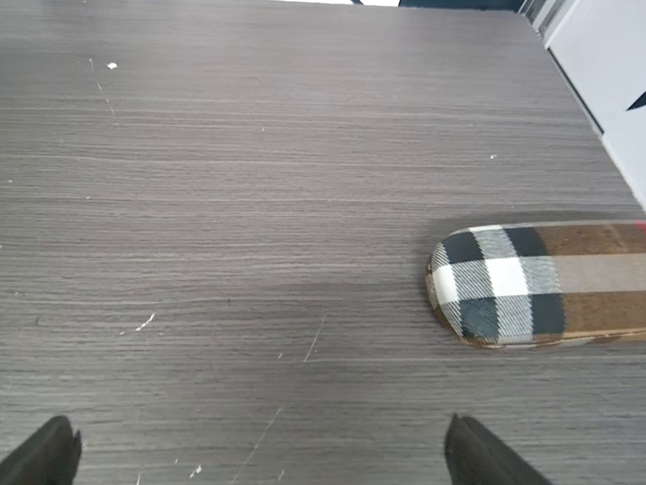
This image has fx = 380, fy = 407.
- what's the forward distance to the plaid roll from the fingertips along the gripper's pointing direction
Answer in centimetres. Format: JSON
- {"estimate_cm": 9.2}
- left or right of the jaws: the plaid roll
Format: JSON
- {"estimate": "right"}
